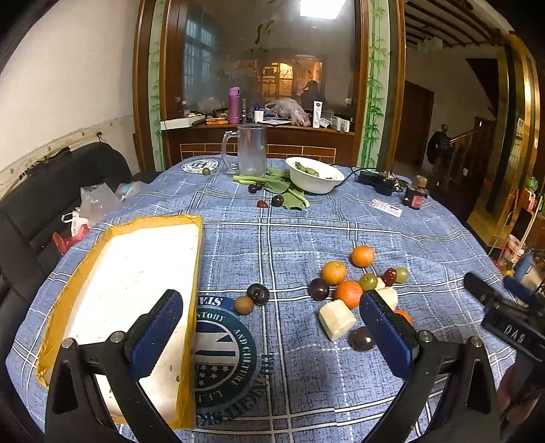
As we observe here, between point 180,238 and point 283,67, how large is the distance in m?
1.257

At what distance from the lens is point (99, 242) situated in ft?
0.845

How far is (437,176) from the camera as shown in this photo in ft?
8.284

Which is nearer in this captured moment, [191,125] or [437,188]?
[191,125]

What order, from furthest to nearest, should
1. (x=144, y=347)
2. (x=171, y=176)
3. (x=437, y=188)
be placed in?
(x=437, y=188) > (x=171, y=176) > (x=144, y=347)

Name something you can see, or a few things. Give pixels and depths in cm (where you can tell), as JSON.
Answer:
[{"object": "glass mug", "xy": [250, 148]}, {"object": "black sofa", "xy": [41, 204]}, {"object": "small bottle", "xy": [416, 196], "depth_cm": 45.9}, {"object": "brown kiwi-like fruit", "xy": [244, 305], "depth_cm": 21.5}, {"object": "power strip", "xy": [374, 179], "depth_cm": 55.9}]

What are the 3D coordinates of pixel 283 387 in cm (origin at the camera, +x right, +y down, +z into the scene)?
(1.0, 14.3, 15.1)

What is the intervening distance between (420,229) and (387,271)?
23.5 centimetres

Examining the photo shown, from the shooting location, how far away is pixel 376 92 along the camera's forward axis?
1006mm

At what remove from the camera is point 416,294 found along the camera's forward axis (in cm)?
24.0

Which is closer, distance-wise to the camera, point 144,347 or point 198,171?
point 144,347

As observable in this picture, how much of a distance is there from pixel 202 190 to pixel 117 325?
0.356m

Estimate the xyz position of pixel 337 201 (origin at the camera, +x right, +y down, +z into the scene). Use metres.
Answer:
(0.153, -0.064, 0.466)

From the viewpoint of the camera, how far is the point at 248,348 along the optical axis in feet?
0.616

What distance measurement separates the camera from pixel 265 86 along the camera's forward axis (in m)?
1.098

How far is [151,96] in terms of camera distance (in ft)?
3.637

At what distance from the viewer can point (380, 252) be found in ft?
1.016

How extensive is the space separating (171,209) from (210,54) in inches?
50.68
